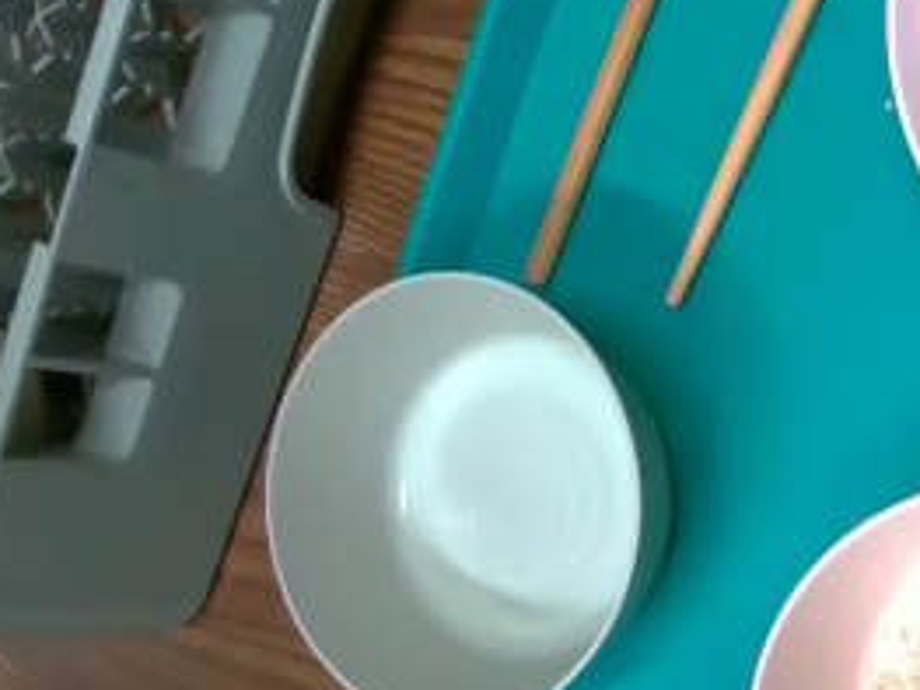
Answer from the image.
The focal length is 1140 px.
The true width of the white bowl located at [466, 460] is 11.4 centimeters.
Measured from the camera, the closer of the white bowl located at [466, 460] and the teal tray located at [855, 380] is the teal tray.
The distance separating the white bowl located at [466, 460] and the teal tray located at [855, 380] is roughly 11.4 centimeters.
